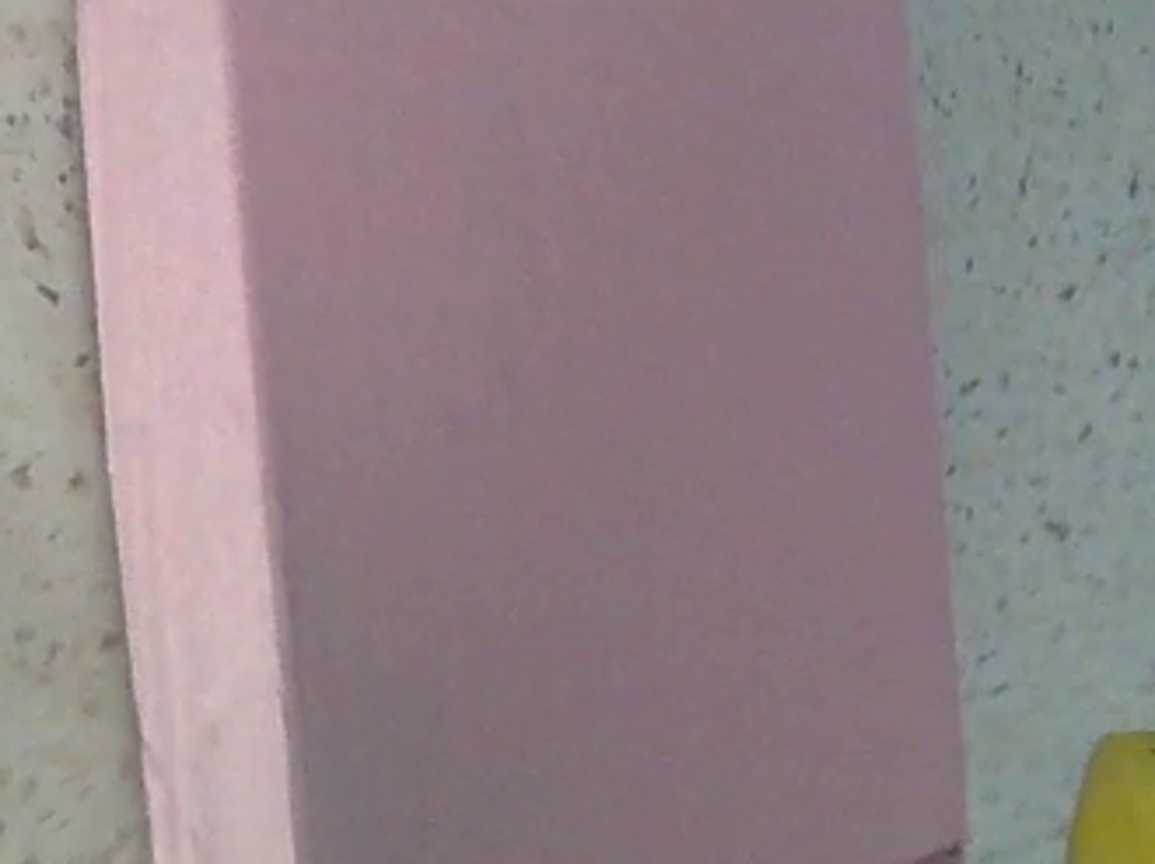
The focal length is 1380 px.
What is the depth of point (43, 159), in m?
0.171
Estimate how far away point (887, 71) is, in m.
0.185
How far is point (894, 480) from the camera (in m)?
0.184
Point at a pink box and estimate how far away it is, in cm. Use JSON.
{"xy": [495, 57], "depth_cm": 15.2}
